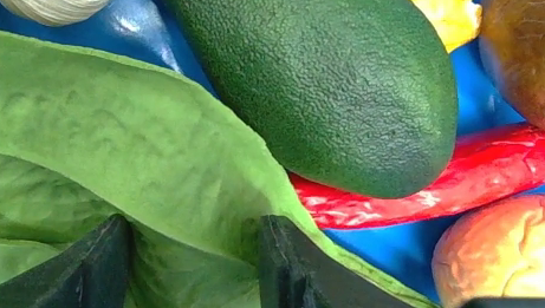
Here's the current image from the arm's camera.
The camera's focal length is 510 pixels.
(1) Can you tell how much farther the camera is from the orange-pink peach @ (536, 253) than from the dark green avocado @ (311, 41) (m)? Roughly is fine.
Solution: about 0.05 m
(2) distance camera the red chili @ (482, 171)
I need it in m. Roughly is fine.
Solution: about 0.18 m
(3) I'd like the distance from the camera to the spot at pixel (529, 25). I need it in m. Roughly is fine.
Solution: about 0.16 m
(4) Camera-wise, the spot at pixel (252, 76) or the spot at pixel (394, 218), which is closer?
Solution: the spot at pixel (252, 76)
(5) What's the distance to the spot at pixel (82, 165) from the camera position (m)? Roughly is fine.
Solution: about 0.11 m
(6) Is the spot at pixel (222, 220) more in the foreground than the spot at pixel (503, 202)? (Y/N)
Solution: Y
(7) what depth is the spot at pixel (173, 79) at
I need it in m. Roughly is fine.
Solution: about 0.12 m
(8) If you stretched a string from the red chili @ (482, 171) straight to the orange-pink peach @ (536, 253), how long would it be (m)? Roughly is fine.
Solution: about 0.03 m
